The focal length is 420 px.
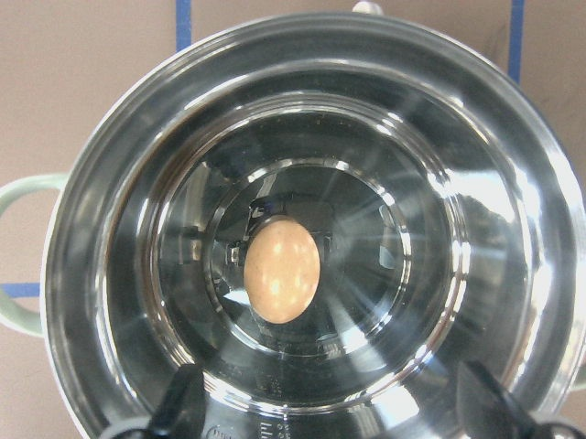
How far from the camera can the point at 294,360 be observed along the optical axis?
277 millimetres

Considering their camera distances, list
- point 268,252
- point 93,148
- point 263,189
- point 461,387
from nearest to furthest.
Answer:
point 461,387 < point 93,148 < point 268,252 < point 263,189

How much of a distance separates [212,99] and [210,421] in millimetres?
169

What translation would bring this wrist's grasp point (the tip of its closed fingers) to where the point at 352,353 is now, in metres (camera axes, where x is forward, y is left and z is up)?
(0.119, -0.024, -0.030)

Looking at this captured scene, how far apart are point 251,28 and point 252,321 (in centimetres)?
18.6

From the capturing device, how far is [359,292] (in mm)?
286

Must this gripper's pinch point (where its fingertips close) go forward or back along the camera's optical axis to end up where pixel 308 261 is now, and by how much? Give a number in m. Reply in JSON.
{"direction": "forward", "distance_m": 0.093}

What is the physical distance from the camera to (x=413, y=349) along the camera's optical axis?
0.867 ft

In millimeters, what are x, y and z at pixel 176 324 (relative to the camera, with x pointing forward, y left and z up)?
(253, 72, -63)

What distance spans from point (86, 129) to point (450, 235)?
23.9 centimetres

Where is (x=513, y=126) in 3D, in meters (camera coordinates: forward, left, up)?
(0.178, -0.091, 0.039)

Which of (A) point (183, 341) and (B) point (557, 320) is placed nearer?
(B) point (557, 320)

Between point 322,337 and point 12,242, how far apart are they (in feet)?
0.699

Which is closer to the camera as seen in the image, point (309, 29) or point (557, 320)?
point (309, 29)

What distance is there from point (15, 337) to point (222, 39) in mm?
249

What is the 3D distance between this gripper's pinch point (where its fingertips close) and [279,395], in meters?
0.110

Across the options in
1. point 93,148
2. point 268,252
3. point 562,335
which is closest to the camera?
point 93,148

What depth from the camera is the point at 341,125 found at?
0.247 metres

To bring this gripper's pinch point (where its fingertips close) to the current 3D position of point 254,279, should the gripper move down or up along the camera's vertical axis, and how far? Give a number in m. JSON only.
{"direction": "up", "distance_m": 0.022}

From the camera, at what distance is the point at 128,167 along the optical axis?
0.177 meters

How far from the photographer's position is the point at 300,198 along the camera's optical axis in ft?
0.902

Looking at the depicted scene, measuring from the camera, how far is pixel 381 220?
0.924 ft

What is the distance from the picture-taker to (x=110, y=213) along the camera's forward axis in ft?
0.593

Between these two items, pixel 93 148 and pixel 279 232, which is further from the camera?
pixel 279 232

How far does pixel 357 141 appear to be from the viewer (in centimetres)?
25.7

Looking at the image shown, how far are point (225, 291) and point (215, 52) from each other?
0.524ft

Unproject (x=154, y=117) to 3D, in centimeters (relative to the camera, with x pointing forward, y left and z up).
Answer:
(17.1, 5.8, 4.1)
